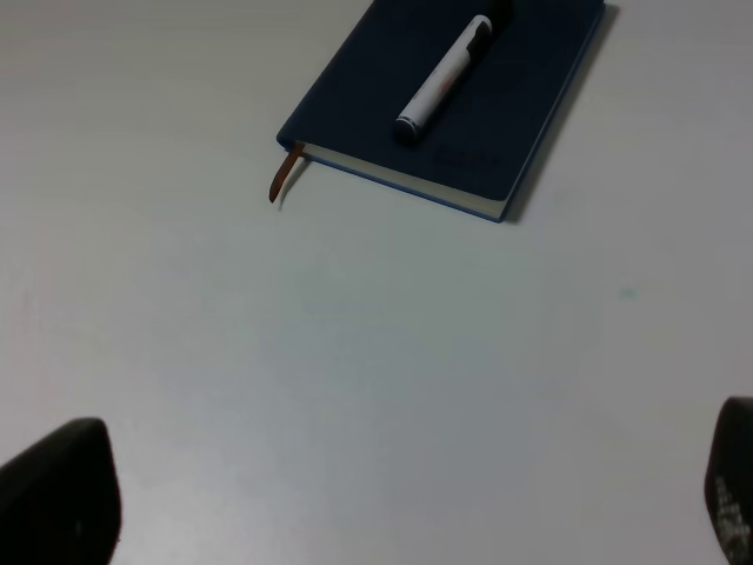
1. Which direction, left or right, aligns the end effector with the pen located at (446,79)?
Right
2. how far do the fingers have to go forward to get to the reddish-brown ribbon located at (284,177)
32.3 cm
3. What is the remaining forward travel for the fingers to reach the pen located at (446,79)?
35.0 cm
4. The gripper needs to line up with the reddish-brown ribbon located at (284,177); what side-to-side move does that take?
Left 6.2 cm
